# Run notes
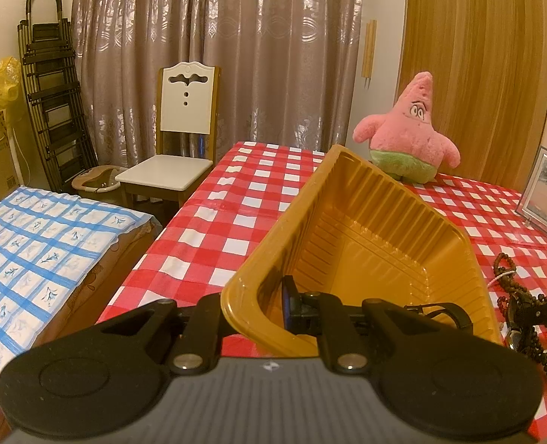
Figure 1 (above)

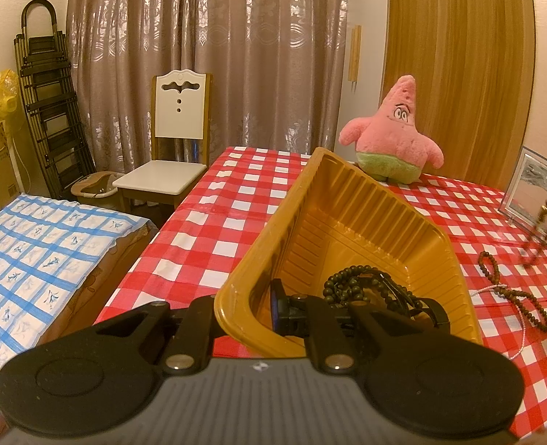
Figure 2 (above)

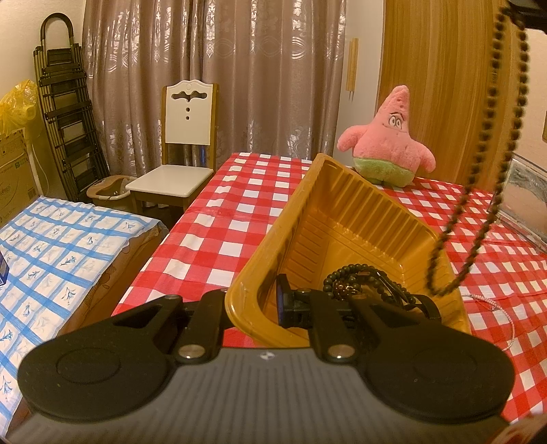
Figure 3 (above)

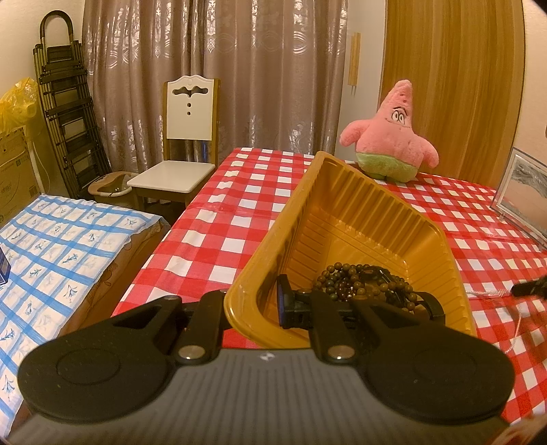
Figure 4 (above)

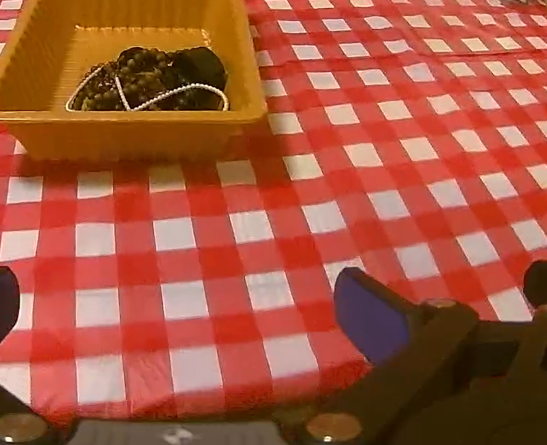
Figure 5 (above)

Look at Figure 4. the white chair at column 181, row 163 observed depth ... 146.5 centimeters
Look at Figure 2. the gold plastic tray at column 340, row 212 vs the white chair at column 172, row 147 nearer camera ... the gold plastic tray
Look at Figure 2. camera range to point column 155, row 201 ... 120.7 centimeters
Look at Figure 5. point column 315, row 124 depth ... 45.9 centimeters
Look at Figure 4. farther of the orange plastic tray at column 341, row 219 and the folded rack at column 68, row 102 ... the folded rack
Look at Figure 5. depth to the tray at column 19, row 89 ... 38.8 centimeters
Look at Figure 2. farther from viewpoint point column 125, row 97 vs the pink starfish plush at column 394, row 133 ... point column 125, row 97
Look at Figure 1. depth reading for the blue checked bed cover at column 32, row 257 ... 59.4 centimeters
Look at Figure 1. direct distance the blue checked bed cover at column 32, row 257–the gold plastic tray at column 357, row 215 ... 85.6 centimeters
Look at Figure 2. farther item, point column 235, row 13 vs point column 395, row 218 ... point column 235, row 13
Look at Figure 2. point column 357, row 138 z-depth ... 54.5 centimeters
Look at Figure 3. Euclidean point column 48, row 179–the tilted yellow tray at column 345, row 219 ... 187.4 centimeters
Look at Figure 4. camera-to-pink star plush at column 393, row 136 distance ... 47.3 centimeters
